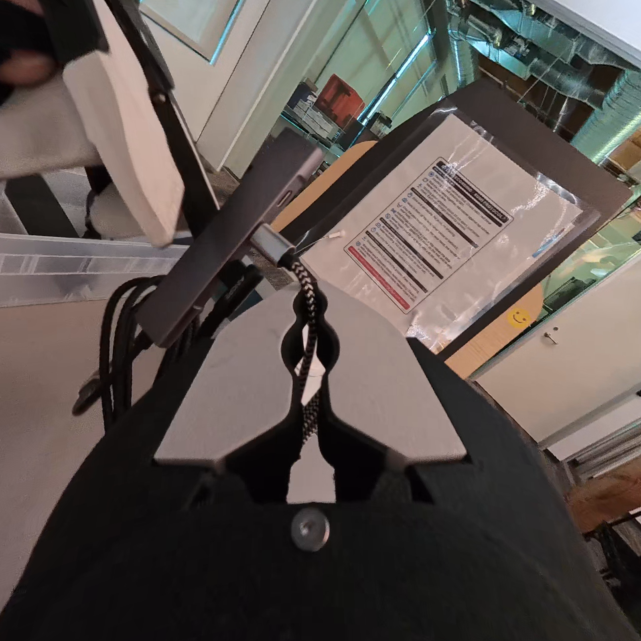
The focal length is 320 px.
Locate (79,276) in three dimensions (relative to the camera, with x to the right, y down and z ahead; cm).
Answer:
(-25.2, -4.7, 33.0)

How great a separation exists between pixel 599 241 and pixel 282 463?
528.9 cm

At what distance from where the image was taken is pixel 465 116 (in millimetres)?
420

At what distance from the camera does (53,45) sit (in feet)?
0.29

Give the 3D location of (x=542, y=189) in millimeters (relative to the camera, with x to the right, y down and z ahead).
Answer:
(272, -163, 395)

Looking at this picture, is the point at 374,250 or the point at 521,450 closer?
the point at 521,450

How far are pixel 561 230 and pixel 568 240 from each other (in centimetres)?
1.5

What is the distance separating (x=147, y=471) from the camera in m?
0.06

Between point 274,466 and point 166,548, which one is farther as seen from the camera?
point 274,466

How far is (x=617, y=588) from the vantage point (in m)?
1.41

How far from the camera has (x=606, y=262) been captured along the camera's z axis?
12.356ft

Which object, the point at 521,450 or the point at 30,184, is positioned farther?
the point at 30,184

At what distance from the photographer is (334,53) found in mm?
3680

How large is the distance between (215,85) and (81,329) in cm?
350.2

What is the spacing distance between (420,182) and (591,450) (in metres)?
4.89

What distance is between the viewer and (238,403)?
77 mm

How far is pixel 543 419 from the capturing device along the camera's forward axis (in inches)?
143.28

